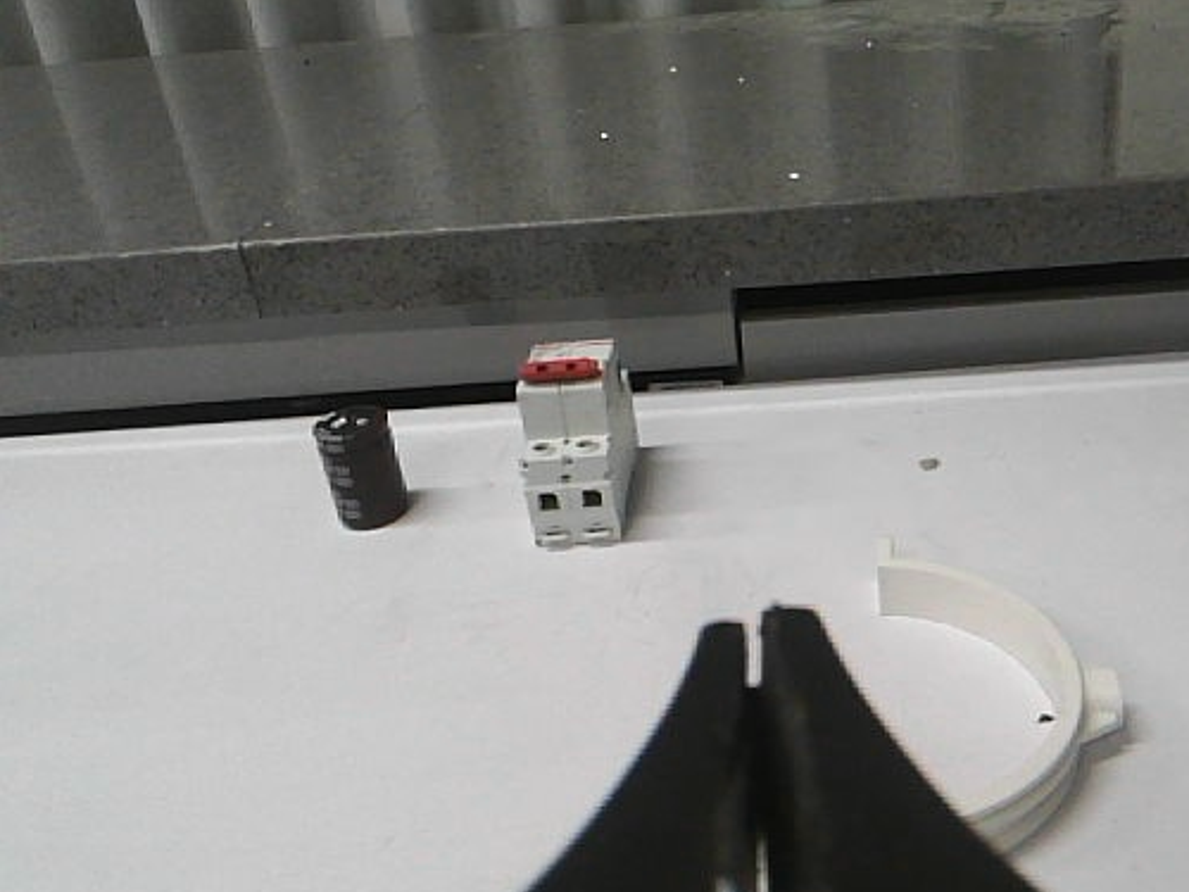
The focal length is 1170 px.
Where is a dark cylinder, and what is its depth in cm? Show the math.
Position in the image: (353, 438)
Opposite edges: (346, 410), (377, 525)
Apparent size = sqrt((377 - 346)**2 + (525 - 410)**2) = 119 px
True size ~ 5.1 cm
Depth = focal length * true size / apparent size = 1170 * 5.1 / 119 = 50.1 cm
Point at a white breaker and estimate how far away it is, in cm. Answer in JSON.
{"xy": [574, 384], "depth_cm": 46.4}
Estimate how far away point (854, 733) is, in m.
0.089
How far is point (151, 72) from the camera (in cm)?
102.2
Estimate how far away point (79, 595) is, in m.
0.477
